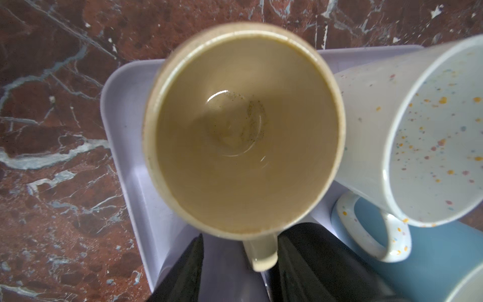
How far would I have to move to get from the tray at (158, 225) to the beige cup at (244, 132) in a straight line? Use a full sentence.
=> The vector from the tray at (158, 225) to the beige cup at (244, 132) has a length of 11.7 cm.
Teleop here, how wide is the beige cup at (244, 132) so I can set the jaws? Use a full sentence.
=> In reality, the beige cup at (244, 132) is 8.5 cm wide.
